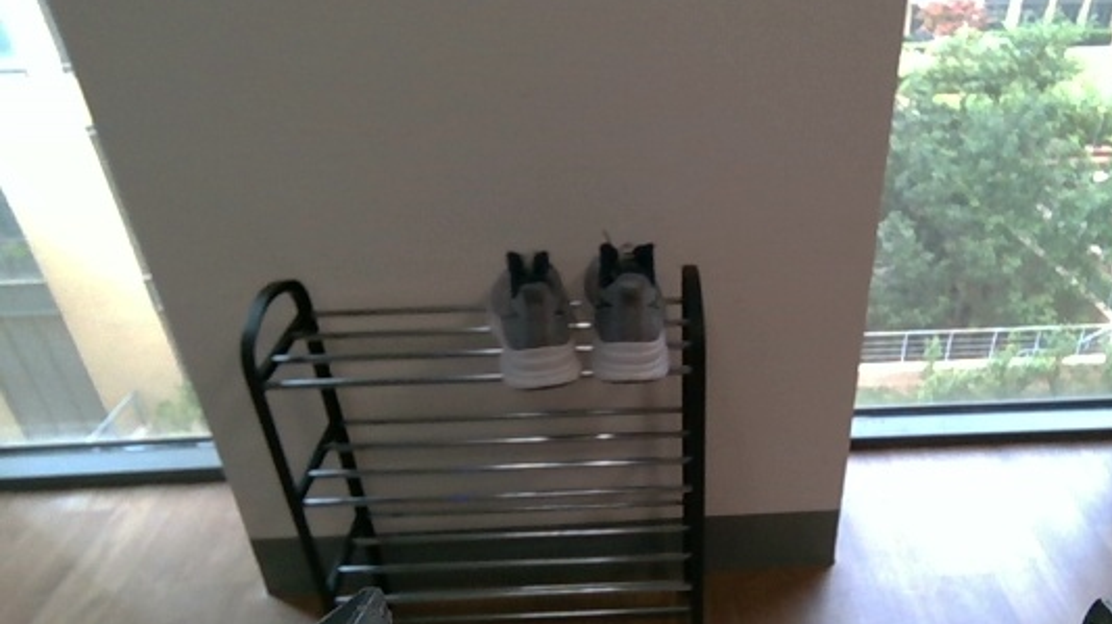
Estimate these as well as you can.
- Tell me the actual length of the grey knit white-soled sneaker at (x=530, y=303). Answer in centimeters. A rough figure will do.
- 13 centimeters.
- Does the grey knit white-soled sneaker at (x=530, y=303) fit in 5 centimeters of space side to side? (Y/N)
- N.
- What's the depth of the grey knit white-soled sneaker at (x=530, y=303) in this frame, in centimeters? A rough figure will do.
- 80 centimeters.
